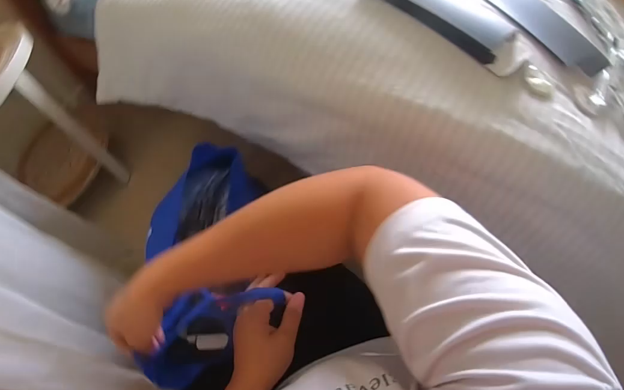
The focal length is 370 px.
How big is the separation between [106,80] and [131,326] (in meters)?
0.545

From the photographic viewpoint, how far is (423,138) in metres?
0.388

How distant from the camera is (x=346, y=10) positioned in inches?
17.15

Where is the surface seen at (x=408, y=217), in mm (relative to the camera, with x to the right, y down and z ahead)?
(70, 15, 262)

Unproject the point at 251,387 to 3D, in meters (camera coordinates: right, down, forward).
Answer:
(-0.057, 0.202, 0.349)

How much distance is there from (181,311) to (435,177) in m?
0.355

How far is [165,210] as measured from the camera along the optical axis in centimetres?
58.1

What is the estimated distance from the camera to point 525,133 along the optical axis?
13.11 inches

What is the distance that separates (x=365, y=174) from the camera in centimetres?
30.7

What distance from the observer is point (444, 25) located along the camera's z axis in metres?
0.383

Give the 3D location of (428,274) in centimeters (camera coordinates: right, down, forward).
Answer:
(7.7, 4.8, 22.6)

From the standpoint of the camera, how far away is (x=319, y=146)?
1.643ft

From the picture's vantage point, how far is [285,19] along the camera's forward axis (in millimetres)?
448

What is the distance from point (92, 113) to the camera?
0.958m
